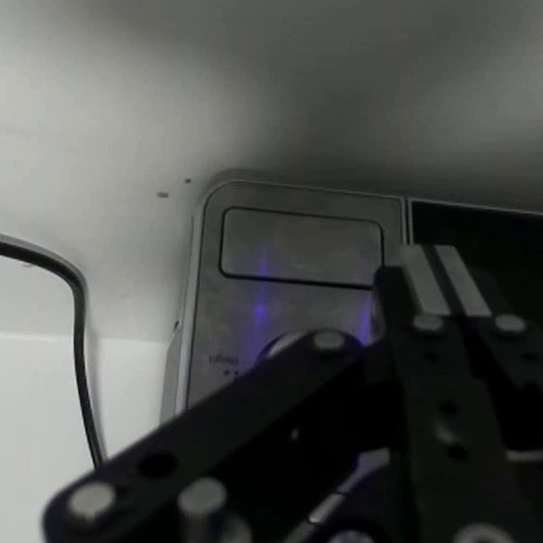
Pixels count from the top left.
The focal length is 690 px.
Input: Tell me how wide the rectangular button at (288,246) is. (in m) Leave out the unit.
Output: 0.025
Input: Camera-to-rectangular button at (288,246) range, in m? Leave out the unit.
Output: 0.252
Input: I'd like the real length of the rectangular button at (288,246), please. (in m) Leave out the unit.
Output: 0.059
